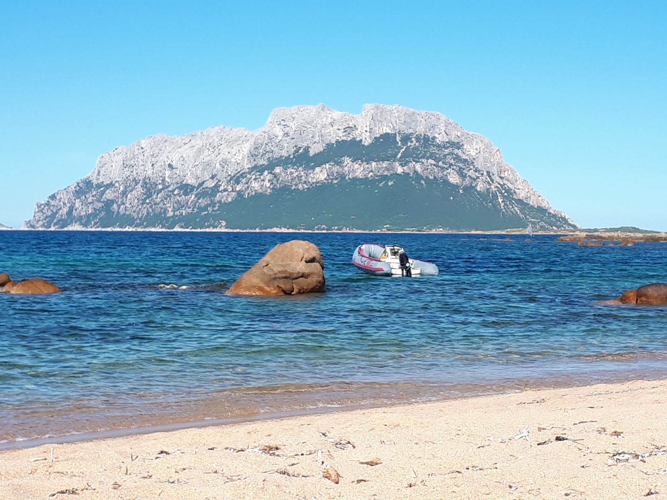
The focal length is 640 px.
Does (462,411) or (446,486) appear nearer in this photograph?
(446,486)

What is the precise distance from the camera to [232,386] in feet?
41.2

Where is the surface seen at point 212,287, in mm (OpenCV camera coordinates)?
(-6588, 2052, 34781)

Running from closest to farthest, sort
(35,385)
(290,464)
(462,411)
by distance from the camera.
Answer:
(290,464) < (462,411) < (35,385)

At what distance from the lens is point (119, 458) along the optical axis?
7582mm

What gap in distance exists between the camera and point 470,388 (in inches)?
495

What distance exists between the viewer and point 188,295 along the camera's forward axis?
30.8 metres

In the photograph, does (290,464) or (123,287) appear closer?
(290,464)

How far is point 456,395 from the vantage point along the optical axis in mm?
11961

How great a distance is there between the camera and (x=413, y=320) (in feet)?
75.6

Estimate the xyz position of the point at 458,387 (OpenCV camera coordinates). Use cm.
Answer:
(248, 272, 1266)

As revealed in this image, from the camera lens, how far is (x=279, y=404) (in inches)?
440

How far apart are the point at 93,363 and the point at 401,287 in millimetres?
25293

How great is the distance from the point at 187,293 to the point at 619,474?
26.8m

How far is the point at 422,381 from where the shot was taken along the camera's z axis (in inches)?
521

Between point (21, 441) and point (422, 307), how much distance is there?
20095 mm

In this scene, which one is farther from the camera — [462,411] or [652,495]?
[462,411]

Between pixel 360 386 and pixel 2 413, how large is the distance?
20.8 feet

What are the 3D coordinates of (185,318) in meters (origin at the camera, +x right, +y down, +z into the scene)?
(-5.23, 2.41, 22.62)

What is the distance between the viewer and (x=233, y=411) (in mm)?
10695

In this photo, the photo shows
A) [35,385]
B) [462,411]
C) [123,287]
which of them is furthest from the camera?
[123,287]

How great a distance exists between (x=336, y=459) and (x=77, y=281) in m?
33.2

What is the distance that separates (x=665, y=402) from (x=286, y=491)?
7.11 metres
